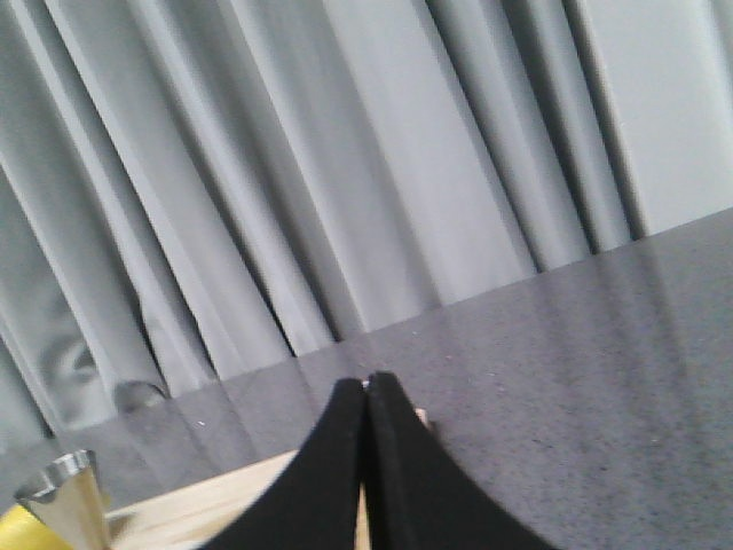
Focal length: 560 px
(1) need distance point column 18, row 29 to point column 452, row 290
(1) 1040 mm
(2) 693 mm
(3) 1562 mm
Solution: 2
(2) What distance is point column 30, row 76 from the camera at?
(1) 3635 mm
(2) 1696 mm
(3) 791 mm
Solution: 3
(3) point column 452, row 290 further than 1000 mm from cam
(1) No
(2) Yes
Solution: 1
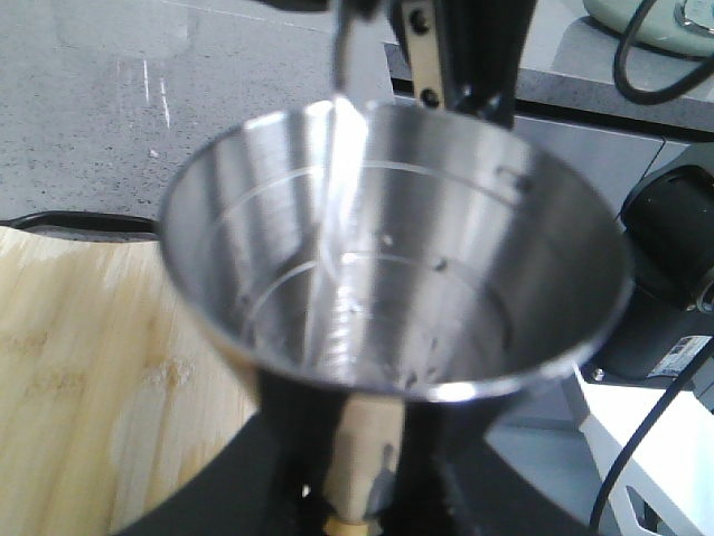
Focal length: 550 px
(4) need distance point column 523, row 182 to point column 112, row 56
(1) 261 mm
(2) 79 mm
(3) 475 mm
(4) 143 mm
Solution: 3
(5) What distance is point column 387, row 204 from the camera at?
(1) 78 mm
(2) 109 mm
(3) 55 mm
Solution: 2
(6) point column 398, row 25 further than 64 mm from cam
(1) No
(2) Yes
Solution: 2
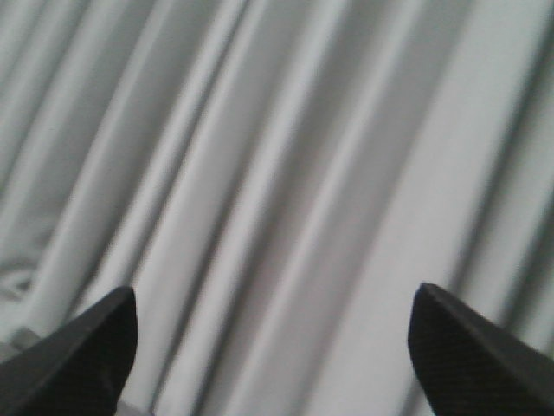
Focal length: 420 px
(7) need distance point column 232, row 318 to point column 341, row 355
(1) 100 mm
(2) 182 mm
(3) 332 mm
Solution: 2
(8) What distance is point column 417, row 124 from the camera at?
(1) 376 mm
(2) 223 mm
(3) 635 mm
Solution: 3
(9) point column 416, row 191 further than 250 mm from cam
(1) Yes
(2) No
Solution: 1
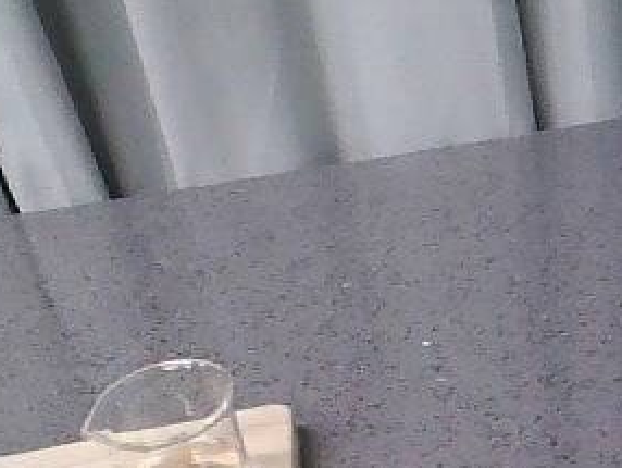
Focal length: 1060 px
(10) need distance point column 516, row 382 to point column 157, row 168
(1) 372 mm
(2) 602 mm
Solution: 1
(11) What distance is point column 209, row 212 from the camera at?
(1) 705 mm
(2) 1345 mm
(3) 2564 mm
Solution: 1
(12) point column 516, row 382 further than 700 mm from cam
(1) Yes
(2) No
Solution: 2
